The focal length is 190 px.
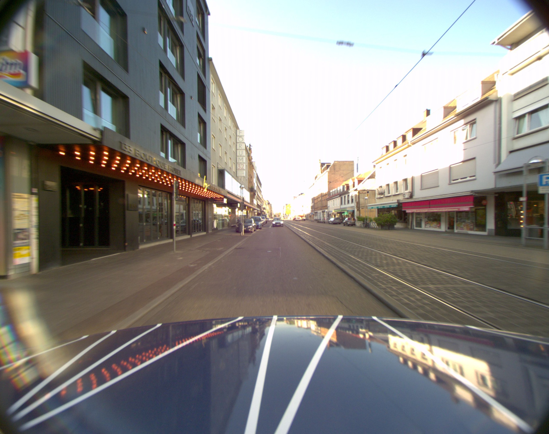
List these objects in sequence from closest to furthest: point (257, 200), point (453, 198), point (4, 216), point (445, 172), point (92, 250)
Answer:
point (4, 216) → point (92, 250) → point (453, 198) → point (445, 172) → point (257, 200)

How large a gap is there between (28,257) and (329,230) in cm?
2245

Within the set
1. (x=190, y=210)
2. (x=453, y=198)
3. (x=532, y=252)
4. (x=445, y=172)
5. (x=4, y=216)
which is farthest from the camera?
(x=445, y=172)

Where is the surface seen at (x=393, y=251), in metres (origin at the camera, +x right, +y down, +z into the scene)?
(5.34, 1.47, 8.71)

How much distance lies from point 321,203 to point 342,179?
11.4 metres

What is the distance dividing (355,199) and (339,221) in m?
5.67

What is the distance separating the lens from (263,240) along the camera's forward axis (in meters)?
14.2

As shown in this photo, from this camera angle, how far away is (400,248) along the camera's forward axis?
9451 mm

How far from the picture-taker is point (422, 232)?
2008 centimetres

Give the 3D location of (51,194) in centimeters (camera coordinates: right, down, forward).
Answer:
(-631, -71, 543)

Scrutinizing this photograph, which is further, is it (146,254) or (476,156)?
(476,156)

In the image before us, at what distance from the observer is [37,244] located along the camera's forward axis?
518 cm

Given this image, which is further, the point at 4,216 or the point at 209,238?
the point at 209,238

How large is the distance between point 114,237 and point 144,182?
2851mm

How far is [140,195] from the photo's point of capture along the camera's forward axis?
9.57 metres

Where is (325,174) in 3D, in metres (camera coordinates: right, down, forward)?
(16.75, -15.16, 65.30)

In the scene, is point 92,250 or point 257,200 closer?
point 92,250

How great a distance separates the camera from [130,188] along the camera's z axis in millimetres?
8456

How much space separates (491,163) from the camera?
584 inches

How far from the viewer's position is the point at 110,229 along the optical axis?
809 centimetres

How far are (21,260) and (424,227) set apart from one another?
93.4 ft

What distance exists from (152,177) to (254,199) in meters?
47.4

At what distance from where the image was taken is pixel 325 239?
13.8 meters
